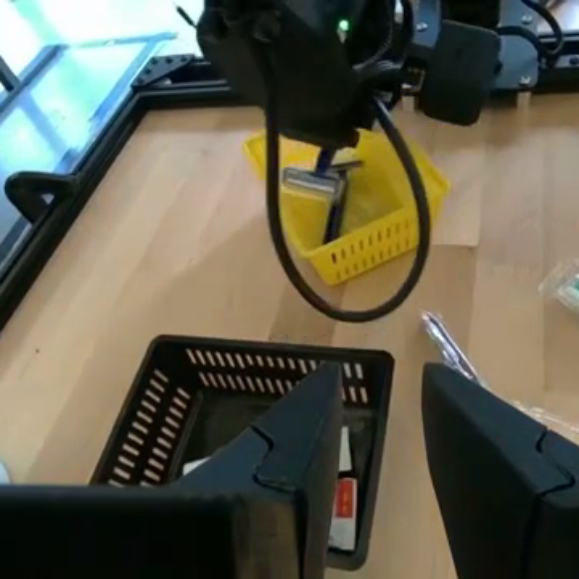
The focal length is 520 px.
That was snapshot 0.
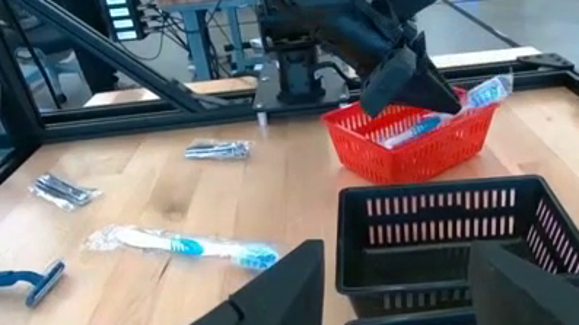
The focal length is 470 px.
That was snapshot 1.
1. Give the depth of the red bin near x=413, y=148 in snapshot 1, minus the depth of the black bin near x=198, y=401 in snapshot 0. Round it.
8 cm.
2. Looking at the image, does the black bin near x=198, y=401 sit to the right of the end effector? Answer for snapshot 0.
No.
